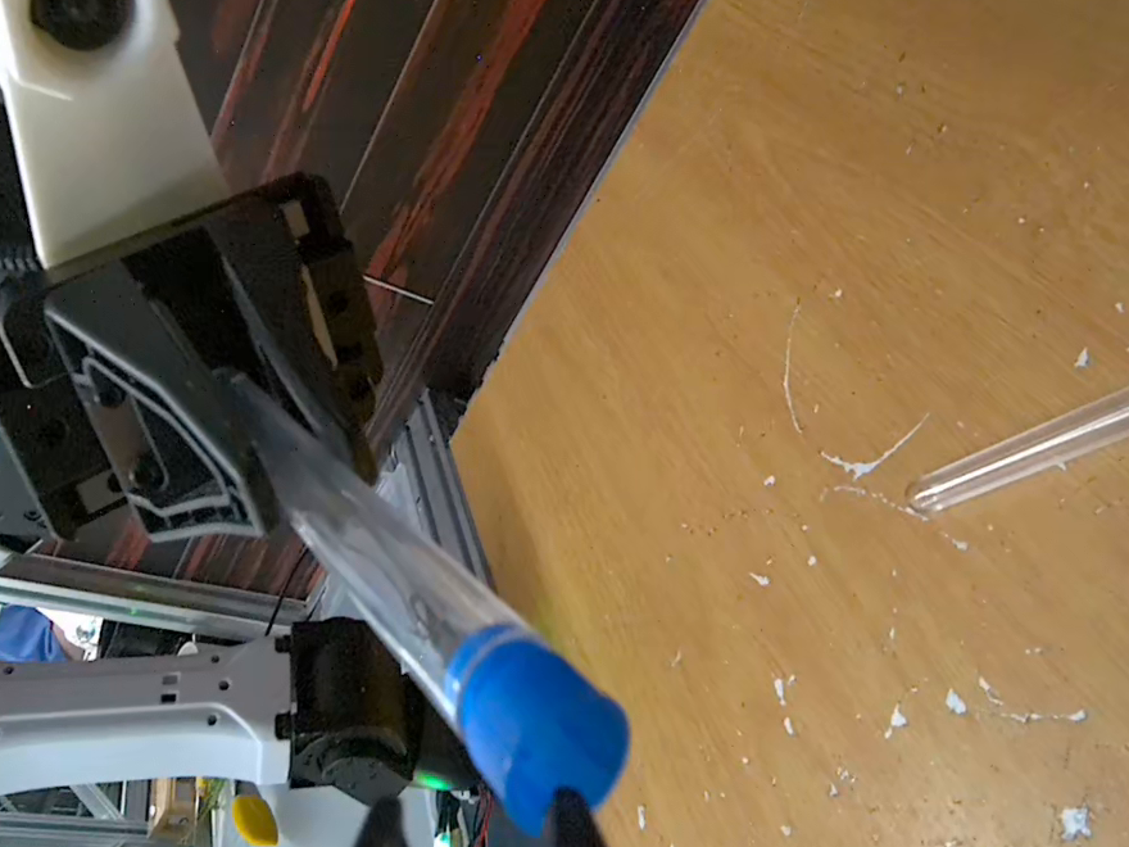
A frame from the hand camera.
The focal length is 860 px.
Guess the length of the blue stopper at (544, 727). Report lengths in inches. 1.1 in.
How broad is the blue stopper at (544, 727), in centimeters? 1.9 cm.
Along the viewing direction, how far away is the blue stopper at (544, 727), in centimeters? 11.2 cm.
